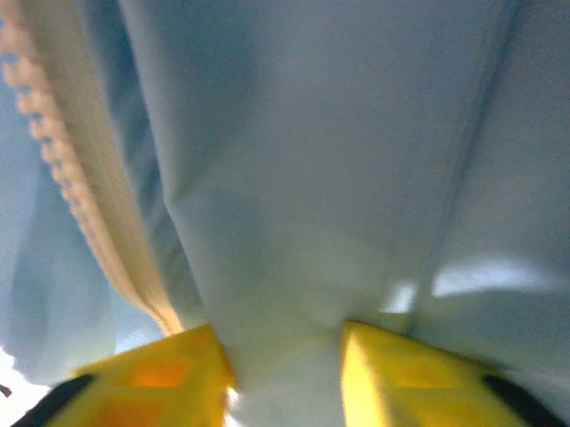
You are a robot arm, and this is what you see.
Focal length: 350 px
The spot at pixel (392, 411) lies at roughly 5.4 centimeters from the camera.
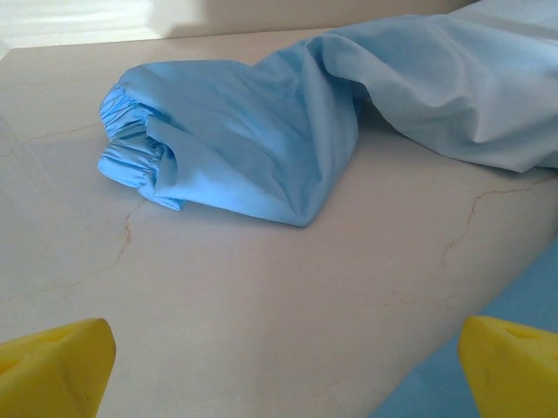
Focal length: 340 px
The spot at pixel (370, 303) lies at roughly 17.2 centimeters from the camera.
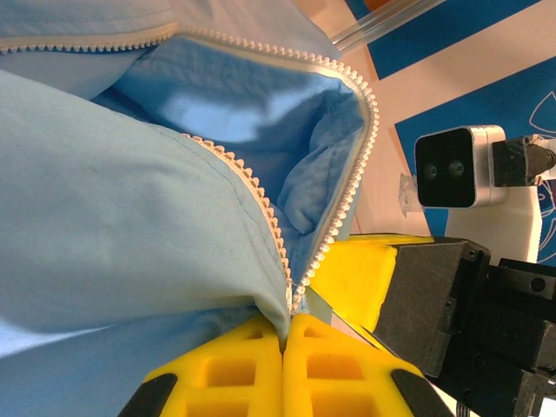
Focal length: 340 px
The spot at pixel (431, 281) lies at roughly 13.8 centimeters from the camera.
